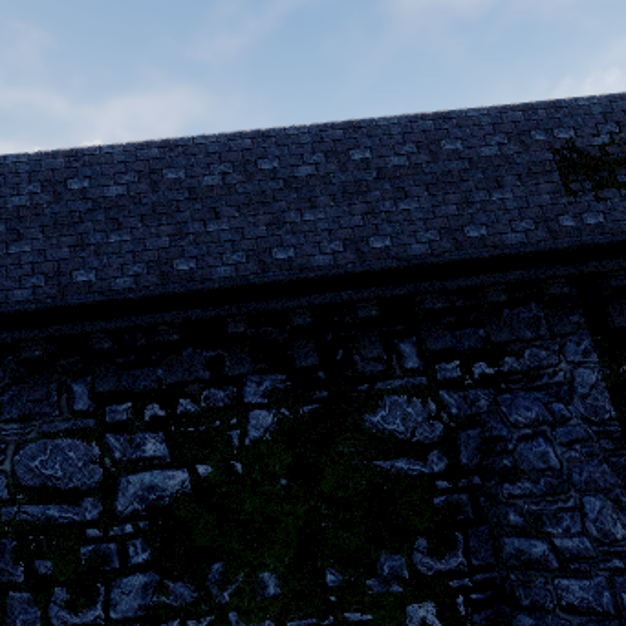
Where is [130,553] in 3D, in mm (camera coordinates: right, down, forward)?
(-2545, 3271, 8221)

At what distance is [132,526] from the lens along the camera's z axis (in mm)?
8289

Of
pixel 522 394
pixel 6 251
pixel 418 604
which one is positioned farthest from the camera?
pixel 522 394

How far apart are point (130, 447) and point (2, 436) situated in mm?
1862

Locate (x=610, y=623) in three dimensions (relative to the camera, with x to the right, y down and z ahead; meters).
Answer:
(3.36, 3.54, 8.10)

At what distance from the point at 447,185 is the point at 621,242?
2.74 m

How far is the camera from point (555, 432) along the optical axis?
9065mm

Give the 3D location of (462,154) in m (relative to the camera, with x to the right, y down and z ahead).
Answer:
(2.35, -2.61, 9.76)

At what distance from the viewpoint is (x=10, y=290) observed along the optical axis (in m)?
8.00

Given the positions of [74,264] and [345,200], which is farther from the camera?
[345,200]

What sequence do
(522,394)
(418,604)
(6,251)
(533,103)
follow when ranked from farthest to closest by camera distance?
(533,103) → (522,394) → (418,604) → (6,251)

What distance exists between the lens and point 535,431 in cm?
912

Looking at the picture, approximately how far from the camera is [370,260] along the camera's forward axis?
9.13 metres

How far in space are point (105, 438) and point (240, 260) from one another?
3.26 metres

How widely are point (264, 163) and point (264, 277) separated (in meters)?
1.87

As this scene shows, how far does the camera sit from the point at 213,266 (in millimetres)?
8653

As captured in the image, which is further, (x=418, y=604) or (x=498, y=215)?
(x=498, y=215)

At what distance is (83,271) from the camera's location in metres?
8.26

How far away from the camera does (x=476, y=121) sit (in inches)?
391

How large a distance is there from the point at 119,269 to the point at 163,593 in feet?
14.7

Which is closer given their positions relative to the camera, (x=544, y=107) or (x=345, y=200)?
(x=345, y=200)

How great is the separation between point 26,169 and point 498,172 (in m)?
7.51

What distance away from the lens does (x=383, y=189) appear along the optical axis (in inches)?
370
